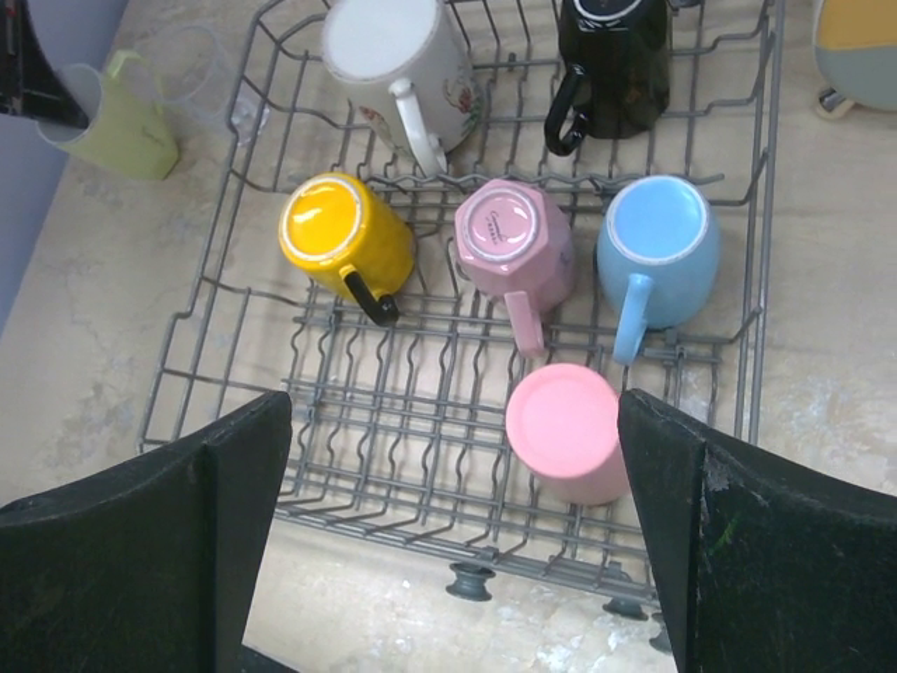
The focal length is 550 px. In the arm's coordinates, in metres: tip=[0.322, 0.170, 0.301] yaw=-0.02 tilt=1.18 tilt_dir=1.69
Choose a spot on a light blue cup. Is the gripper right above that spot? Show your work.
Light blue cup: pixel (659, 239)
Where the gripper would land: (548, 444)
Offset right in the picture ≈ 0.066 m
Offset up in the picture ≈ 0.119 m
Picture right, in the arm's axes = (cos(yaw), sin(yaw)) = (cos(-0.02), sin(-0.02)) = (1.000, -0.020)
Picture up, in the arm's axes = (-sin(yaw), cos(yaw)) = (0.020, 1.000)
Move = offset right * picture right + offset up * picture up = 0.066 * (1.000, -0.020) + 0.119 * (0.020, 1.000) = (0.068, 0.118) m
Target = tip + move = (0.322, 0.170) + (0.068, 0.118) = (0.390, 0.288) m
Distance to move = sqrt(0.068^2 + 0.118^2) = 0.136 m
Lined up (within 0.02 m)? 0.136 >= 0.02, so no
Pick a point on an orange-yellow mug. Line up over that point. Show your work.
Orange-yellow mug: pixel (344, 237)
Where the gripper would land: (548, 444)
Offset right in the picture ≈ -0.152 m
Offset up in the picture ≈ 0.160 m
Picture right, in the arm's axes = (cos(yaw), sin(yaw)) = (cos(-0.02), sin(-0.02)) = (1.000, -0.020)
Picture up, in the arm's axes = (-sin(yaw), cos(yaw)) = (0.020, 1.000)
Move = offset right * picture right + offset up * picture up = -0.152 * (1.000, -0.020) + 0.160 * (0.020, 1.000) = (-0.149, 0.163) m
Target = tip + move = (0.322, 0.170) + (-0.149, 0.163) = (0.173, 0.333) m
Distance to move = sqrt((-0.149)^2 + 0.163^2) = 0.221 m
Lined up to begin with (within 0.02 m)? 0.221 >= 0.02, so no
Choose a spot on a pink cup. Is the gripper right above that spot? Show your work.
Pink cup: pixel (512, 232)
Where the gripper would land: (548, 444)
Offset right in the picture ≈ -0.020 m
Offset up in the picture ≈ 0.132 m
Picture right, in the arm's axes = (cos(yaw), sin(yaw)) = (cos(-0.02), sin(-0.02)) = (1.000, -0.020)
Picture up, in the arm's axes = (-sin(yaw), cos(yaw)) = (0.020, 1.000)
Move = offset right * picture right + offset up * picture up = -0.020 * (1.000, -0.020) + 0.132 * (0.020, 1.000) = (-0.017, 0.132) m
Target = tip + move = (0.322, 0.170) + (-0.017, 0.132) = (0.305, 0.302) m
Distance to move = sqrt((-0.017)^2 + 0.132^2) = 0.133 m
Lined up (within 0.02 m)? 0.133 >= 0.02, so no
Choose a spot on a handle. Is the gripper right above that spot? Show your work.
Handle: pixel (425, 143)
Where the gripper would land: (548, 444)
Offset right in the picture ≈ -0.091 m
Offset up in the picture ≈ 0.230 m
Picture right, in the arm's axes = (cos(yaw), sin(yaw)) = (cos(-0.02), sin(-0.02)) = (1.000, -0.020)
Picture up, in the arm's axes = (-sin(yaw), cos(yaw)) = (0.020, 1.000)
Move = offset right * picture right + offset up * picture up = -0.091 * (1.000, -0.020) + 0.230 * (0.020, 1.000) = (-0.086, 0.232) m
Target = tip + move = (0.322, 0.170) + (-0.086, 0.232) = (0.236, 0.402) m
Distance to move = sqrt((-0.086)^2 + 0.232^2) = 0.247 m
Lined up (within 0.02 m)? 0.247 >= 0.02, so no
